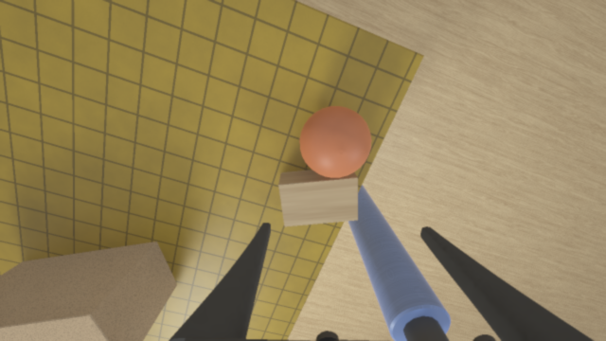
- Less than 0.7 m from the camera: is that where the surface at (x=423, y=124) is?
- No.
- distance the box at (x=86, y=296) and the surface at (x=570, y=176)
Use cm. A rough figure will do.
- Straight line: 206 cm.
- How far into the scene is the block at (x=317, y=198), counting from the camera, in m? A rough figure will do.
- Its depth is about 0.23 m.
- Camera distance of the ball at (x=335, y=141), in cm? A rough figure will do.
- I'd estimate 18 cm.
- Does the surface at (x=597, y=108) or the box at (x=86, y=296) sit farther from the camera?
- The surface at (x=597, y=108), I'd say.
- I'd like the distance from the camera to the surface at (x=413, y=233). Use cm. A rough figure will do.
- That's 140 cm.
